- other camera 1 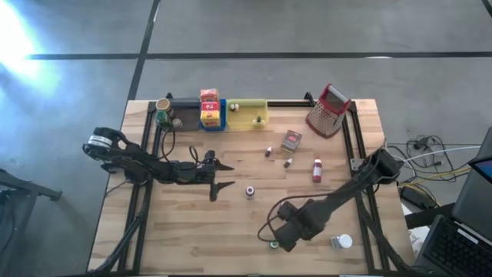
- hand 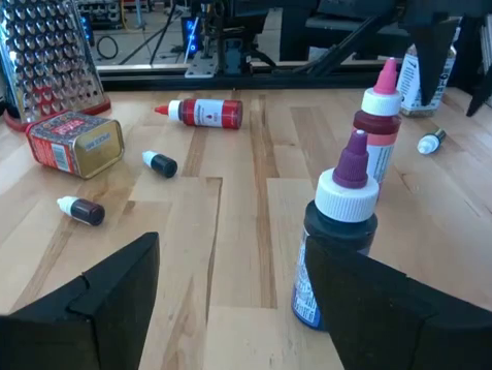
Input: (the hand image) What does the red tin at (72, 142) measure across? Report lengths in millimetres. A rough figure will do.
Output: 102
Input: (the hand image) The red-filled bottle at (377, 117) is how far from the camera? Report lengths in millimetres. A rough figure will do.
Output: 256
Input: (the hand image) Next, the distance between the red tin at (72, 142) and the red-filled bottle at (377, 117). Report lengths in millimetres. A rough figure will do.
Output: 273
